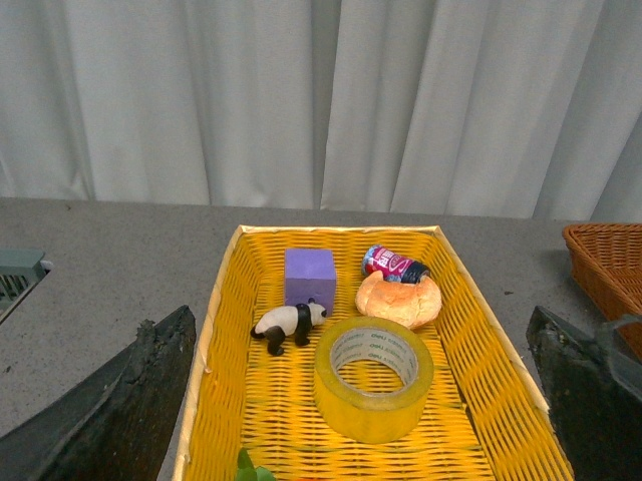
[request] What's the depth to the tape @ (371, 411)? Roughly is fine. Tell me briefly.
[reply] 33 centimetres.
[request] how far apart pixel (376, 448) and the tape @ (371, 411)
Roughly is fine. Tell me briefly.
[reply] 5 centimetres
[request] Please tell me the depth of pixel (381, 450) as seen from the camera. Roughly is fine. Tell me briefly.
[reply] Somewhere near 35 centimetres.
